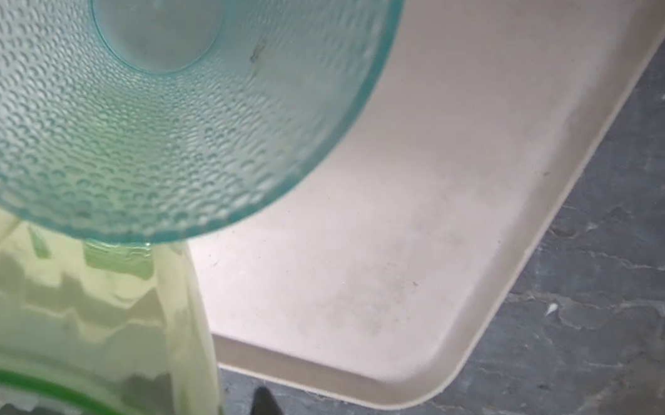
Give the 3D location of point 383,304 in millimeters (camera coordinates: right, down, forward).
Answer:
(22, 46, 239)

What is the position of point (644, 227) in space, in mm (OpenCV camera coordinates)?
(150, 7, 275)

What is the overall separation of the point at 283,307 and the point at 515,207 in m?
0.121

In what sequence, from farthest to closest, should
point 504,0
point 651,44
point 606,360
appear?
point 606,360 > point 651,44 > point 504,0

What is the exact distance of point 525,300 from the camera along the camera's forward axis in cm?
27.2

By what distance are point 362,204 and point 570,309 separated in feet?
0.458

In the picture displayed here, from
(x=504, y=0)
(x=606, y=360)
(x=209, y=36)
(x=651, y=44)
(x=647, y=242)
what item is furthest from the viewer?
(x=606, y=360)

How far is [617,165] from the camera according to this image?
0.255m

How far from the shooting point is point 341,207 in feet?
0.688

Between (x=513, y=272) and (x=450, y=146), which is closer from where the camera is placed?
(x=450, y=146)

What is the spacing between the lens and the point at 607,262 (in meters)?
0.278

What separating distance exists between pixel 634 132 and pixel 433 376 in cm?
14.7

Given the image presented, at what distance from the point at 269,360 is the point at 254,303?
0.031m

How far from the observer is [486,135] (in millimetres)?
220

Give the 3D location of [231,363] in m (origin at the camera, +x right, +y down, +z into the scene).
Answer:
(-0.052, 0.073, 0.214)

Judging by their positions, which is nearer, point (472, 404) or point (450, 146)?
point (450, 146)

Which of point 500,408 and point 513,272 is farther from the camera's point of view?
point 500,408

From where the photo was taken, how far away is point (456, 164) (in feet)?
0.724

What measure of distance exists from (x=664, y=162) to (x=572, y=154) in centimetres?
5.8

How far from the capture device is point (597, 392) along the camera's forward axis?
1.036 feet

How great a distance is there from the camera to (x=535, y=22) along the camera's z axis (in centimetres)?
20.6

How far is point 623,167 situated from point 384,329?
0.137 metres

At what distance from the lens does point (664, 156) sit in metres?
0.261
